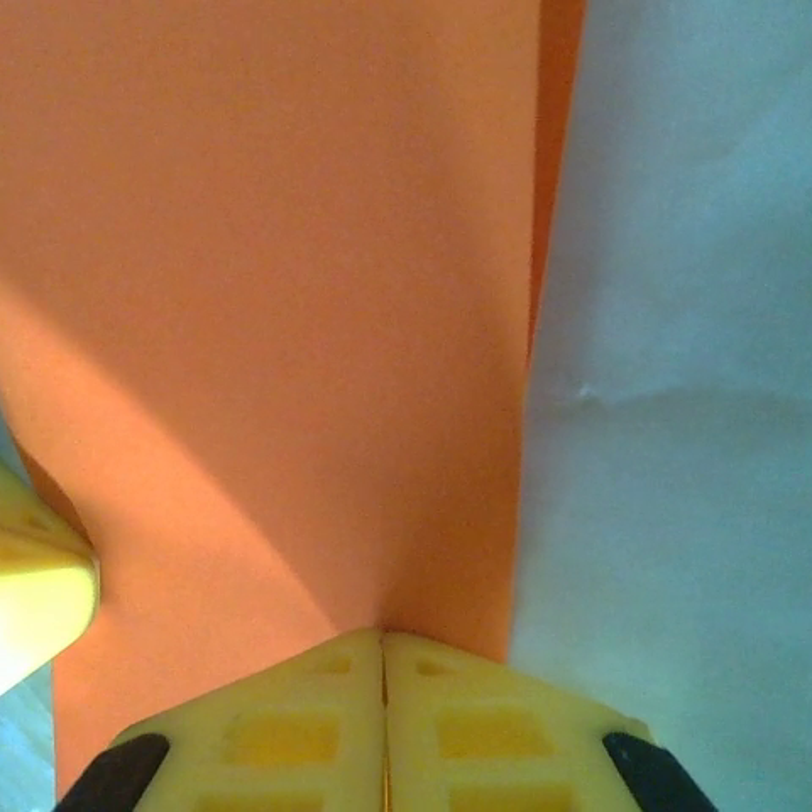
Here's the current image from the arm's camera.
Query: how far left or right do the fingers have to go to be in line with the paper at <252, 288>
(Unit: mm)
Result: Just about 17 millimeters to the left.
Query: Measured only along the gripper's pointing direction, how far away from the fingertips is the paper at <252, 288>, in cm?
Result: I'd say 1.4 centimeters.
